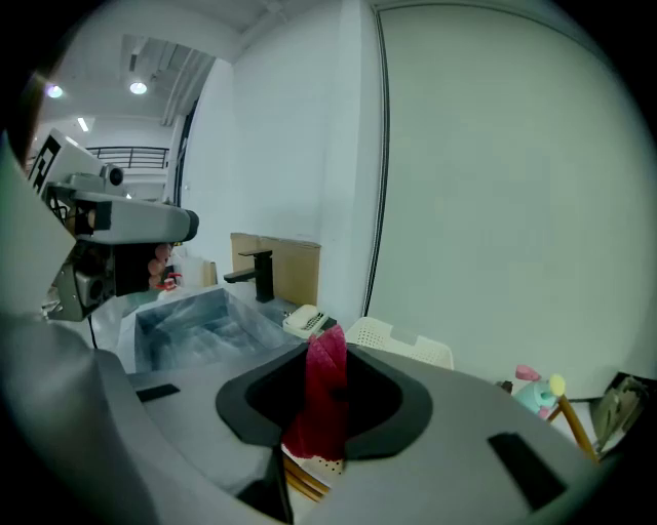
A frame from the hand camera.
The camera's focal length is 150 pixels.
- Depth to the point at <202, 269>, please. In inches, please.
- 42.2 inches.
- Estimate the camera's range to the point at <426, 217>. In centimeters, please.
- 46.7 centimeters.
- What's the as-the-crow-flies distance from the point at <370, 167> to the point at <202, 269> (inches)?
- 54.4 inches.
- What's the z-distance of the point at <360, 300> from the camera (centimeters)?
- 60.4 centimeters.
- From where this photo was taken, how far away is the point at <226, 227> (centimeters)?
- 82.3 centimeters.
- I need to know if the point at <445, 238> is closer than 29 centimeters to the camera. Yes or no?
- No.
